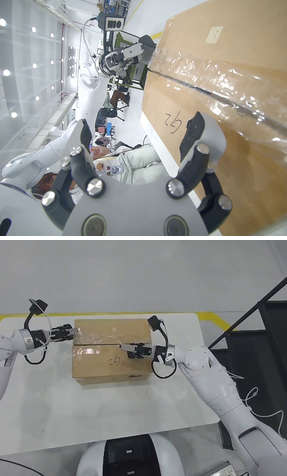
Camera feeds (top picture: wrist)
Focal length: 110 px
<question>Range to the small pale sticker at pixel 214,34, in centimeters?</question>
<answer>12.4</answer>
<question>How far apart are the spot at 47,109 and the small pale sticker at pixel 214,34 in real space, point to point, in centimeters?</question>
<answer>718.6</answer>
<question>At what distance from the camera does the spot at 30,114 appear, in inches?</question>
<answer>177.5</answer>
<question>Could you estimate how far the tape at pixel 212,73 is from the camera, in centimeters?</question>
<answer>12.2</answer>
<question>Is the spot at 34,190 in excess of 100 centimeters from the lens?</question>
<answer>no</answer>
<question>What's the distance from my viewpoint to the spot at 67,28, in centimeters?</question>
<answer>549.2</answer>
